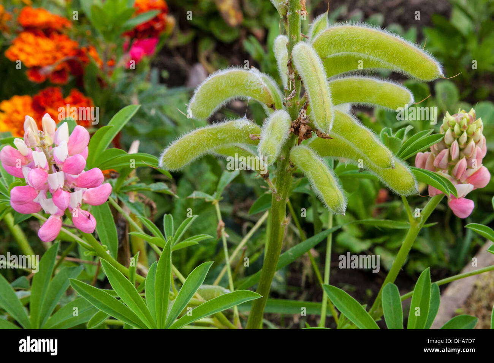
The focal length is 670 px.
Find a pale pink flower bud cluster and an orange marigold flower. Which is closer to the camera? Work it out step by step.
Pale pink flower bud cluster: pixel (458, 159), depth: about 27.9 cm
Orange marigold flower: pixel (46, 56), depth: about 42.1 cm
Comparison: 27.9 < 42.1
Answer: pale pink flower bud cluster
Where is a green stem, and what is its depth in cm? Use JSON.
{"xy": [273, 238], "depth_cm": 26.8}
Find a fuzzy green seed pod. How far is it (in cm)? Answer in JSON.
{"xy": [377, 49], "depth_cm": 24.8}
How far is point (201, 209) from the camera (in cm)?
43.4
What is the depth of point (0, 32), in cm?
46.7
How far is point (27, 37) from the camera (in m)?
0.42
